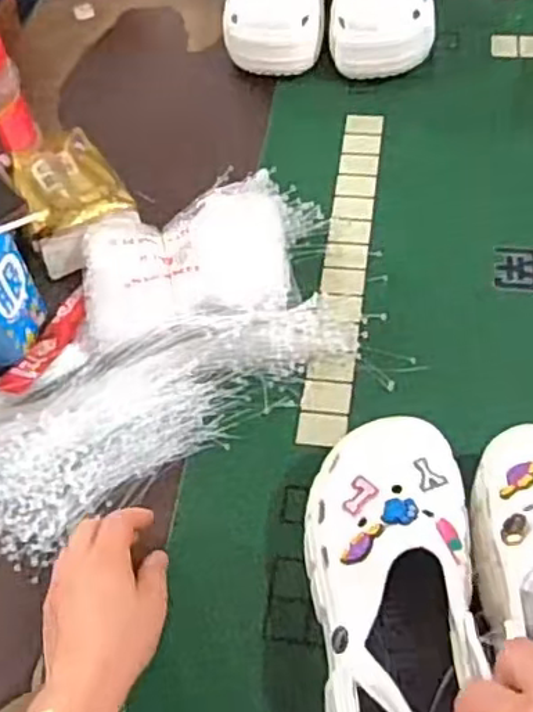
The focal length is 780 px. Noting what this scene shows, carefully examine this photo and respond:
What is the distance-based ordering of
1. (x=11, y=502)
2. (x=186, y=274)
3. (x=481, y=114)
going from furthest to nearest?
1. (x=481, y=114)
2. (x=186, y=274)
3. (x=11, y=502)

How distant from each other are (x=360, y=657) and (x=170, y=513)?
201 mm

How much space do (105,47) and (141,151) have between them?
0.21 meters

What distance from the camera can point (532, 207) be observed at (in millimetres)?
746

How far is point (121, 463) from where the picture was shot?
600 millimetres

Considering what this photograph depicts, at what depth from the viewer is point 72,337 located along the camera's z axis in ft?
2.19

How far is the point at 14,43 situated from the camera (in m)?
0.95

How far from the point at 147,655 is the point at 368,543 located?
0.498 ft

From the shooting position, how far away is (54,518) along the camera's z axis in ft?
1.91

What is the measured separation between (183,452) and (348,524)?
167 millimetres

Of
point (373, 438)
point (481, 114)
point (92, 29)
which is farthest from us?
point (92, 29)

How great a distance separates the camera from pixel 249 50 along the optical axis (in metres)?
0.86

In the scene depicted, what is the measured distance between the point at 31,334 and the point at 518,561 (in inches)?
17.39

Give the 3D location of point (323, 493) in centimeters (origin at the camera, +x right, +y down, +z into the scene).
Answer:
(3.8, 9.3, 52.1)

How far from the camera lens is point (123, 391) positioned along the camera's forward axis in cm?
62.0

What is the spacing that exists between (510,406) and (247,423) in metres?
0.22

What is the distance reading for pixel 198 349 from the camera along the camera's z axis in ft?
2.08

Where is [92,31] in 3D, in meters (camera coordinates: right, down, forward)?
(-0.214, -0.398, 0.972)

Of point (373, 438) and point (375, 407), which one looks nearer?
point (373, 438)

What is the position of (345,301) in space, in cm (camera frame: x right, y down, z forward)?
(6.7, -4.6, 65.8)

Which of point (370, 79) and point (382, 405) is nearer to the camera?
point (382, 405)

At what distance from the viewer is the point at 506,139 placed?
0.79 m

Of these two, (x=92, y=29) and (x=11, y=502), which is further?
(x=92, y=29)
